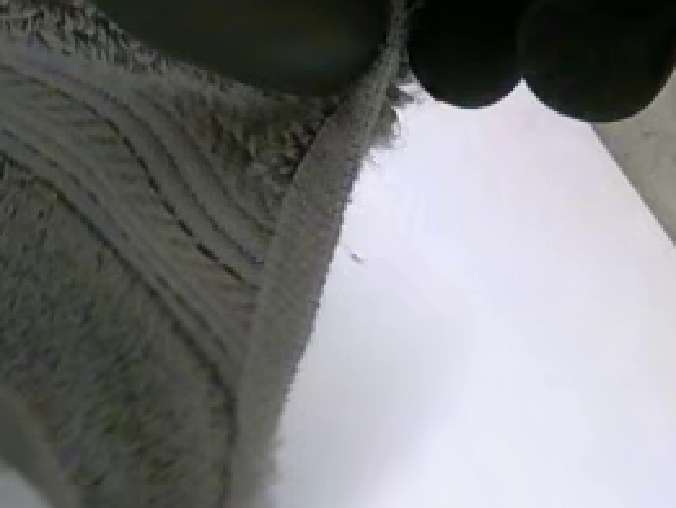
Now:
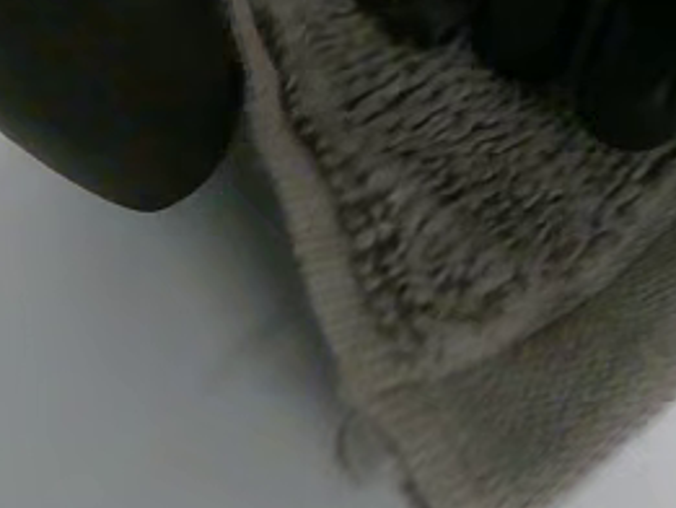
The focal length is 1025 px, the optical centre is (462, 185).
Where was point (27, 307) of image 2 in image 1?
out of view
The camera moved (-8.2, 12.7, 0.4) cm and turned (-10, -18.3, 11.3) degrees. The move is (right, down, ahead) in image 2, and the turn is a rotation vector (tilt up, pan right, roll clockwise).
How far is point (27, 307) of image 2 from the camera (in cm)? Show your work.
Match in image 1: out of view, so can't triangulate
Depth by eye ≈ 11.3 cm
